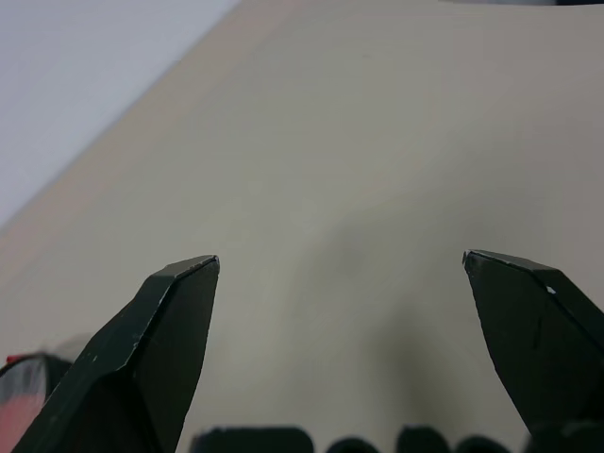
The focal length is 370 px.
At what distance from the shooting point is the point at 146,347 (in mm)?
61

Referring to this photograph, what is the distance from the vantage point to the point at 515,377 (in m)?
0.079

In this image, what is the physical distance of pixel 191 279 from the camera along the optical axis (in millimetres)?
80

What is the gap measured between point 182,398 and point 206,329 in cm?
1.8

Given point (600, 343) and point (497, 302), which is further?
point (497, 302)

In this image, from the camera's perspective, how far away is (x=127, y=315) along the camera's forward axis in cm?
6.7

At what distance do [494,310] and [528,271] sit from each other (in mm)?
16

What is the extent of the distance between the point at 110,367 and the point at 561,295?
8.0 cm

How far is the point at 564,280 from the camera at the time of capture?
0.073 m

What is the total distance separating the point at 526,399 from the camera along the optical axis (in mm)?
75

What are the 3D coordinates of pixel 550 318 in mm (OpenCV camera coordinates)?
(47, 17, 69)

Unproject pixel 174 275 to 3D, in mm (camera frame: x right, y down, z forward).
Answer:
(-25, 10, 77)

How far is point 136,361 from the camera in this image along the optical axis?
58 millimetres

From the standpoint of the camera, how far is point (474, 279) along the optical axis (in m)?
0.098

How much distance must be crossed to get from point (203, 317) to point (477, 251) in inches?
2.86

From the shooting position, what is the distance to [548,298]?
0.070 meters

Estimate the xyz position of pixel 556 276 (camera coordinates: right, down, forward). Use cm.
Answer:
(5.2, 1.0, 7.4)

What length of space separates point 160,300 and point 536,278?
7.3cm
